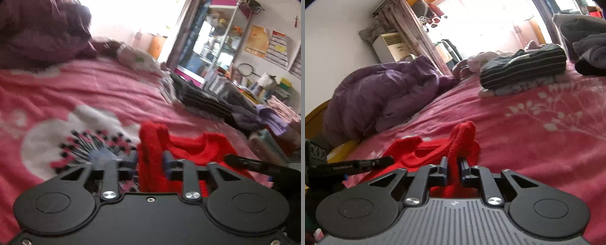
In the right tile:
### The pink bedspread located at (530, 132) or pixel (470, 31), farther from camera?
Looks like pixel (470, 31).

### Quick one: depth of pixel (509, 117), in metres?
I'd say 0.212 metres.

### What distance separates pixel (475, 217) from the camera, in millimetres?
About 48 millimetres.

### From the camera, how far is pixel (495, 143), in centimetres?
18.4 centimetres, roughly.

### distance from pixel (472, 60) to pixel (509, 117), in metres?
Just about 0.528 metres.

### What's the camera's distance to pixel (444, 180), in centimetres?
8.7 centimetres from the camera.

